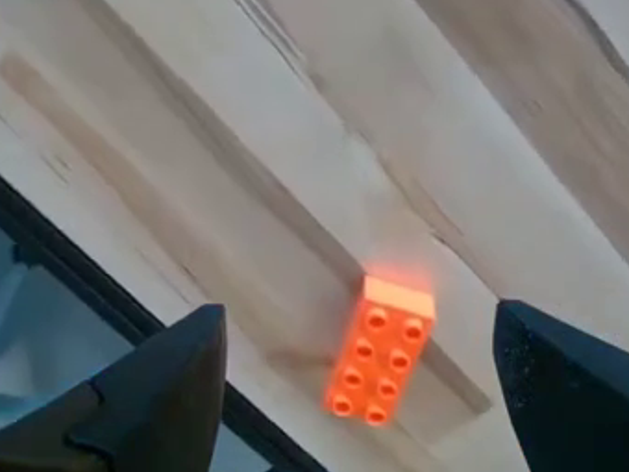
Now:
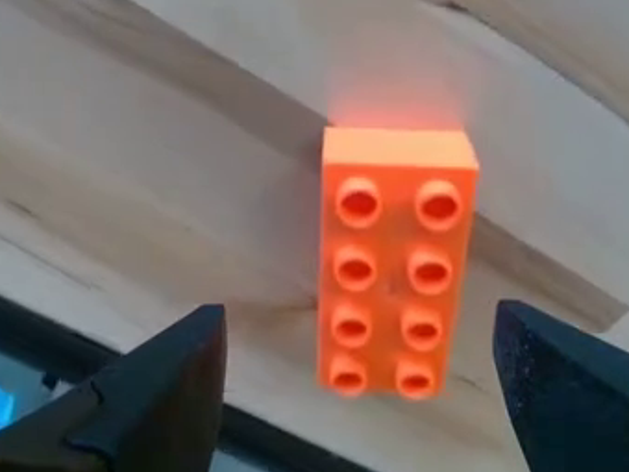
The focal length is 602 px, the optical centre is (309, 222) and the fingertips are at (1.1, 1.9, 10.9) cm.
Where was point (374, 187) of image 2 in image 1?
[385, 315]
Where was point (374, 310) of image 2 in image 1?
[366, 372]
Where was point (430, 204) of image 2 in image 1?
[408, 329]
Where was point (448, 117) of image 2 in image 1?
[427, 287]
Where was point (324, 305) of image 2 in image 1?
[342, 363]
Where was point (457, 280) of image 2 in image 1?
[410, 368]
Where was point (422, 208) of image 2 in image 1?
[405, 330]
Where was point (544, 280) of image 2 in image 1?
[453, 379]
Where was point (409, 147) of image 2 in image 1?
[406, 299]
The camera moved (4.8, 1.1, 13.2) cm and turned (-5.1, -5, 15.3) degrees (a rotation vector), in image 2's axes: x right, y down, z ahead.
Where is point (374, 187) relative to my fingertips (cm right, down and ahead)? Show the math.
In image 1: (385, 315)
Lens distortion: small
Corrected for the turn = (385, 315) rotated by (5.1, 5, -15.3) degrees = (453, 232)
Disparity in x = 453 - 374 = 79 px
Pixels from centre = 453 - 309 = 144 px
Depth = (focal length × move right - pixels from centre × move ahead) / disparity = (602 × 4.8 - 144 × 13.2) / 79 = (2889.6 - 1900.8) / 79 = 988.8 / 79 = 12.5 cm
Right of the camera = (x - centre x) × depth / focal length = (374 - 309) × 12.5 / 602 = 1.3 cm
Down from the camera = (y - centre y) × depth / focal length = (187 - 222) × 12.5 / 602 = -0.7 cm
Offset = (right, down, depth) - fingertips = (1.3, -0.7, 12.5) - (1.1, 1.9, 10.9) = (0.2, -2.6, 1.6) cm
Would the fingertips close on that exact spot? no
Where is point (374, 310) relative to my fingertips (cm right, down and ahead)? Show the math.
In image 1: (366, 372)
Lens distortion: small
Corrected for the turn = (366, 372) rotated by (5.1, 5, -15.3) degrees = (448, 291)
Disparity in x = 448 - 374 = 74 px
Pixels from centre = 448 - 309 = 139 px
Depth = (focal length × move right - pixels from centre × move ahead) / disparity = (602 × 4.8 - 139 × 13.2) / 74 = (2889.6 - 1834.8) / 74 = 1054.8 / 74 = 14.3 cm
Right of the camera = (x - centre x) × depth / focal length = (374 - 309) × 14.3 / 602 = 1.5 cm
Down from the camera = (y - centre y) × depth / focal length = (310 - 222) × 14.3 / 602 = 2.1 cm
Offset = (right, down, depth) - fingertips = (1.5, 2.1, 14.3) - (1.1, 1.9, 10.9) = (0.4, 0.2, 3.4) cm
Would the fingertips close on that exact spot? no
